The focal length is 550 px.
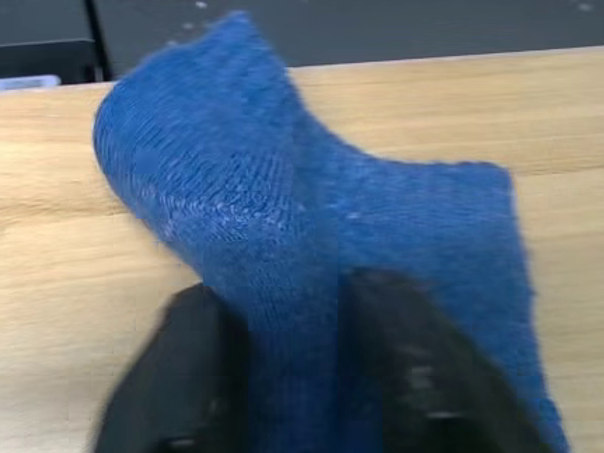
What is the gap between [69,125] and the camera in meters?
0.127

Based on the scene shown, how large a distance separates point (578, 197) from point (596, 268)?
1.7 cm

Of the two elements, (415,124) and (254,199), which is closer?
(254,199)

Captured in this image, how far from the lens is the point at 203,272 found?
9.4cm

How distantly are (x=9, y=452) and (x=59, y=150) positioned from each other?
0.066 m

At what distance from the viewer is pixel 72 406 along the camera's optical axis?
99mm

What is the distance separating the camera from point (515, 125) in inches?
5.74

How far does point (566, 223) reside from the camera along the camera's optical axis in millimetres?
133

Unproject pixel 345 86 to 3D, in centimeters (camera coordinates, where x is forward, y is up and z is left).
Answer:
(14.1, 3.5, -1.1)

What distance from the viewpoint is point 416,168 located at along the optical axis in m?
0.133

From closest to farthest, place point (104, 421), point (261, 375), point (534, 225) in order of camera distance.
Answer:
point (104, 421) → point (261, 375) → point (534, 225)

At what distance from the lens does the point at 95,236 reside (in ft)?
0.380

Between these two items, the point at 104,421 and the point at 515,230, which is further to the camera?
the point at 515,230

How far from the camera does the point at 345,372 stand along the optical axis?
9.4 cm

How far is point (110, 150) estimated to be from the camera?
0.366ft

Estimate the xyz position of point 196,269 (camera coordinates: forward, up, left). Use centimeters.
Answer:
(9.5, -0.7, 1.8)

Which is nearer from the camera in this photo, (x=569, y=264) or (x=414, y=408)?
(x=414, y=408)

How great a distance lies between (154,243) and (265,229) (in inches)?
1.33

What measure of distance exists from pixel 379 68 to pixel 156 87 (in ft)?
0.203

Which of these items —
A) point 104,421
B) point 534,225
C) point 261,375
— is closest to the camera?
point 104,421

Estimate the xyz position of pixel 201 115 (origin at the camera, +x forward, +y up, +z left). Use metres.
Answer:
(0.107, 0.021, 0.019)

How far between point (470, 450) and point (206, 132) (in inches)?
2.72

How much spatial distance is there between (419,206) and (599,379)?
0.053m
